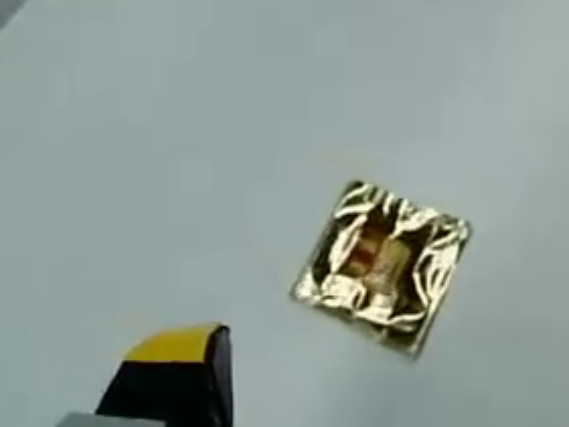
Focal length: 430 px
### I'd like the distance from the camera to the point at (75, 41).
Roughly 0.421 m.

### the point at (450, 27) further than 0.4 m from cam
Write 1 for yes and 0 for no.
0

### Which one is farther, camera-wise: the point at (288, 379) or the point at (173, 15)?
The point at (173, 15).

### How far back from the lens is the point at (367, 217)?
Roughly 0.194 m.

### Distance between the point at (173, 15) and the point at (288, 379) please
Roughly 0.308 m.

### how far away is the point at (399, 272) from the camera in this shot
Roughly 0.178 m.

